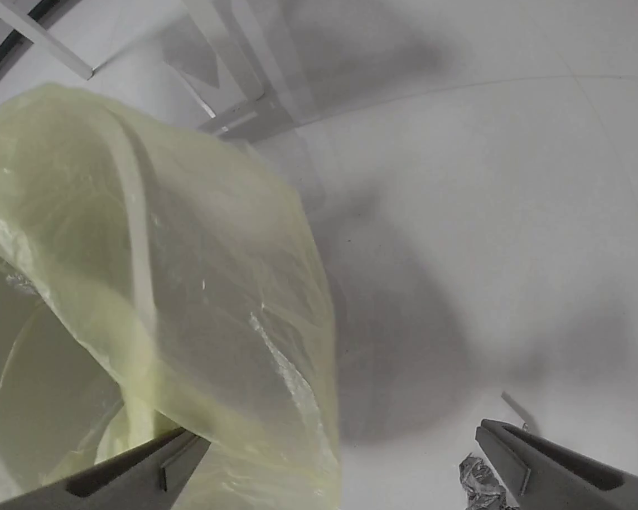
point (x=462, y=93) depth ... 324 mm
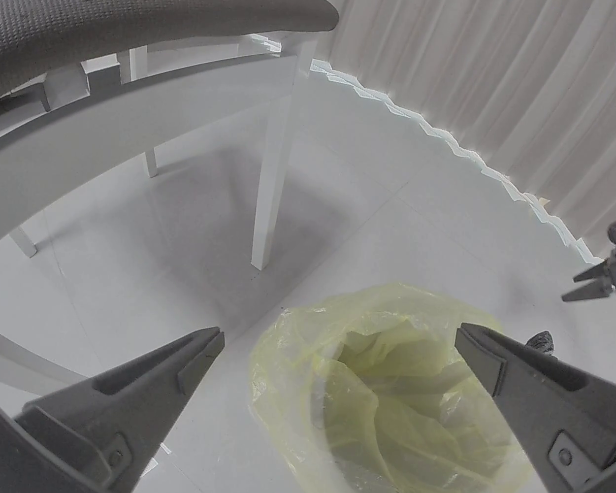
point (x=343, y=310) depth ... 230 mm
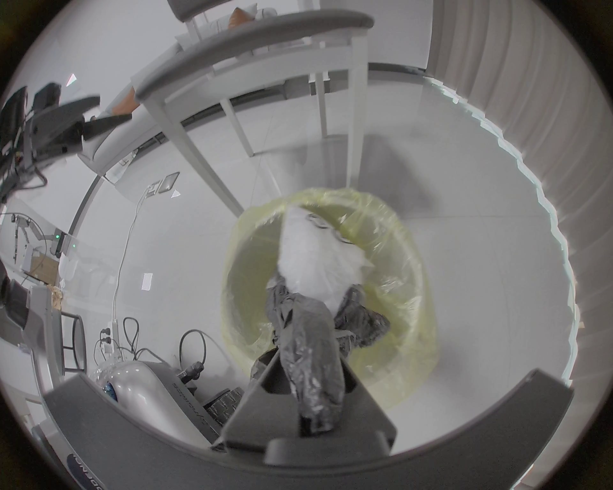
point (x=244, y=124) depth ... 829 mm
